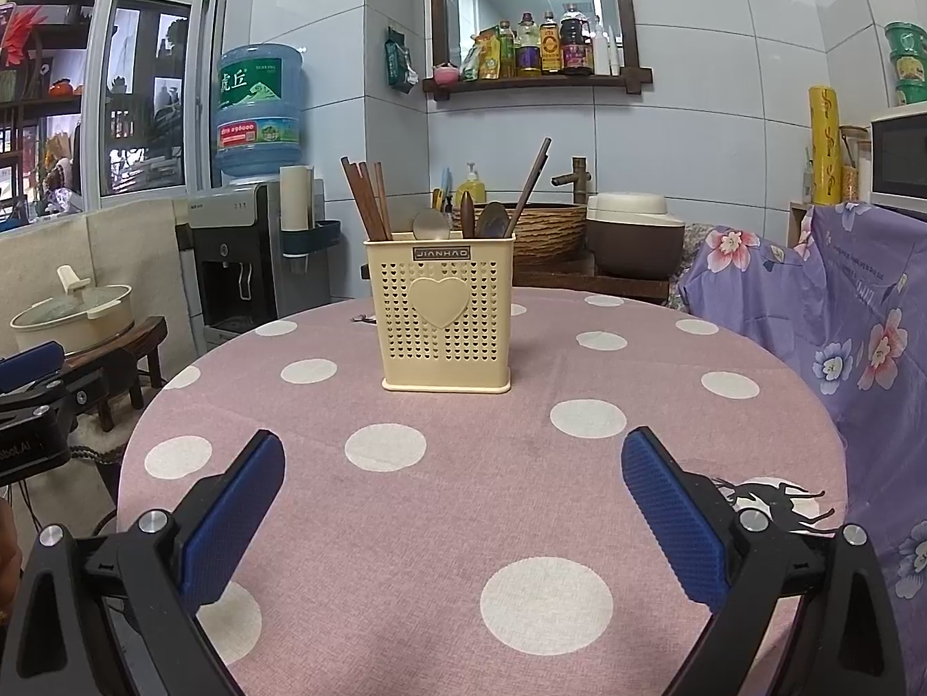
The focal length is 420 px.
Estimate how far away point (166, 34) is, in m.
0.914
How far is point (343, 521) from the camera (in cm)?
24.8
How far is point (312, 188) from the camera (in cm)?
99.9
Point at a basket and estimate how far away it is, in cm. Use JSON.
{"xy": [442, 300], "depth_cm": 39.5}
